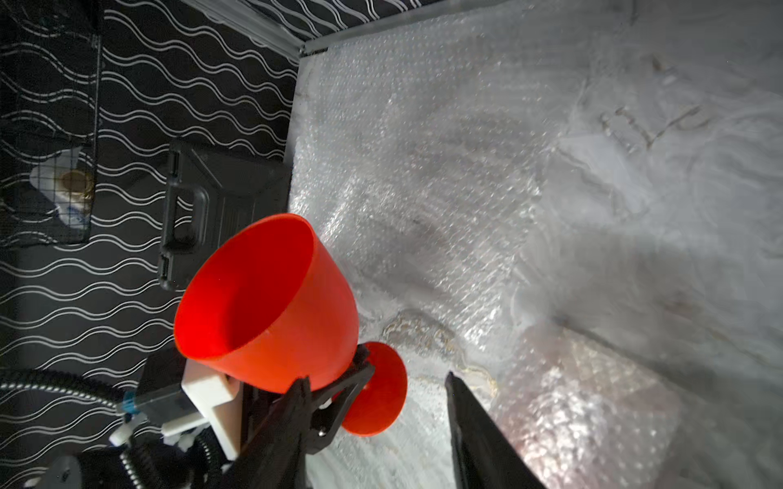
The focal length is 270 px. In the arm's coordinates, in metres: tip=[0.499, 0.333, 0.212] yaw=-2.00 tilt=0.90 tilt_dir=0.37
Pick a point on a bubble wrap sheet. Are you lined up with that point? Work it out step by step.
Bubble wrap sheet: pixel (539, 155)
Where the gripper would land if lowered vertically: (533, 324)
Error right in the picture: about 0.013 m
Error up in the picture: about 0.138 m
Picture right, in the arm's axes = (cos(yaw), sin(yaw)) = (cos(-2.00), sin(-2.00)) = (-0.416, -0.909)
Picture up, in the arm's axes = (-sin(yaw), cos(yaw)) = (0.909, -0.416)
Move = error right * picture right + error up * picture up = 0.013 * (-0.416, -0.909) + 0.138 * (0.909, -0.416) = (0.120, -0.069) m
New position = tip + move = (0.499, 0.333) + (0.120, -0.069) = (0.619, 0.264) m
Distance to move = sqrt(0.120^2 + (-0.069)^2) = 0.138 m
Lined up (within 0.02 m)? 0.138 >= 0.02, so no
